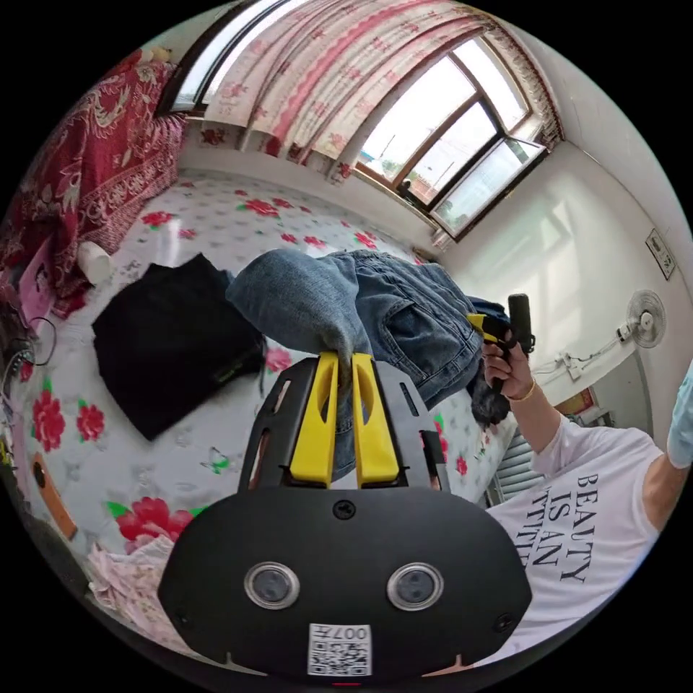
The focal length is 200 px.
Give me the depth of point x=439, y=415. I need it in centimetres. 101.7 centimetres
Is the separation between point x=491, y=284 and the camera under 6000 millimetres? yes
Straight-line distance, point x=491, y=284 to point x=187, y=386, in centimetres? 369.4 centimetres
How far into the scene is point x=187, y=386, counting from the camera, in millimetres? 444 millimetres
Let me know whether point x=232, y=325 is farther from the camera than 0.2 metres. yes
